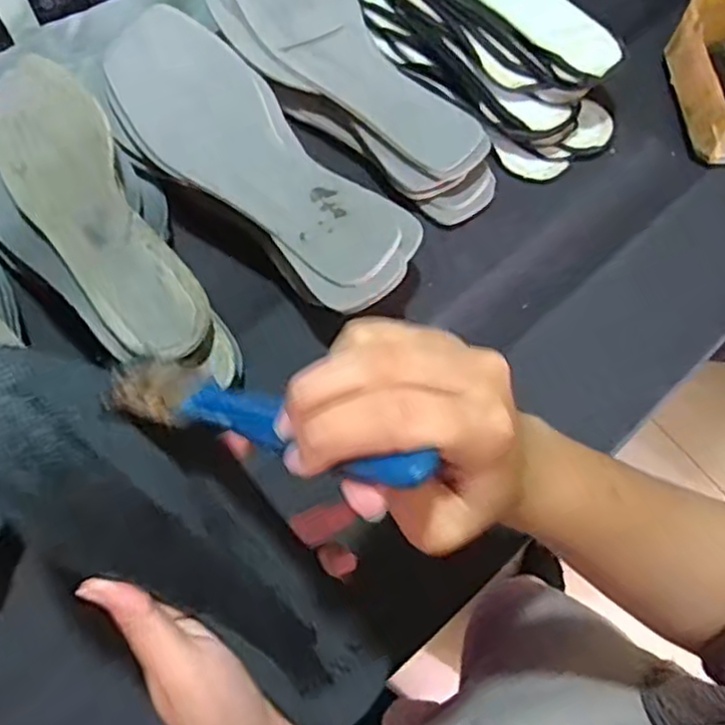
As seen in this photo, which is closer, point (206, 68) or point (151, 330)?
point (151, 330)

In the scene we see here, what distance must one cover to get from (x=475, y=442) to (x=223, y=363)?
0.241 metres

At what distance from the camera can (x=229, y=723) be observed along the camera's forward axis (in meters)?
0.307

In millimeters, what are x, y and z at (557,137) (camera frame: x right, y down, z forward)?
(154, -178, 532)

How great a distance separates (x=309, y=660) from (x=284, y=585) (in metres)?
0.036

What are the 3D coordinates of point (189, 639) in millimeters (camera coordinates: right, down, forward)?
(-72, 115, 309)

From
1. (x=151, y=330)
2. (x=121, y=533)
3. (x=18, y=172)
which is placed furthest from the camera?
(x=18, y=172)

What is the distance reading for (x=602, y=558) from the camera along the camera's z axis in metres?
0.311

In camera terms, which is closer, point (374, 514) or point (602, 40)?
point (374, 514)

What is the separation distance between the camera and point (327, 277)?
17.03 inches

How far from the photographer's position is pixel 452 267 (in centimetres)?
51.0

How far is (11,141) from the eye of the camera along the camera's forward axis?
1.474 feet

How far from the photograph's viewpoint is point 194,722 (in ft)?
0.997

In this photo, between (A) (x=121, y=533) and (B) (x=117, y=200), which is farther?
(B) (x=117, y=200)

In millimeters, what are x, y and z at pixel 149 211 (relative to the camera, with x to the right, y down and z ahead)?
(-151, -109, 493)

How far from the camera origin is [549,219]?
1.811 feet

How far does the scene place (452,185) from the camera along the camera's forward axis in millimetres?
512

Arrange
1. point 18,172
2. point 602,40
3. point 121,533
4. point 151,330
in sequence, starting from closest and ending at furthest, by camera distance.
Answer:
point 121,533 → point 151,330 → point 18,172 → point 602,40

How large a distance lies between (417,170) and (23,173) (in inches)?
10.40

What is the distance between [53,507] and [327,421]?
0.481 ft

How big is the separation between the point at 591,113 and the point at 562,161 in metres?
0.051

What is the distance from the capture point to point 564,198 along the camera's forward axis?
0.551 m

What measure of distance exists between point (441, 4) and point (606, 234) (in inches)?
8.89
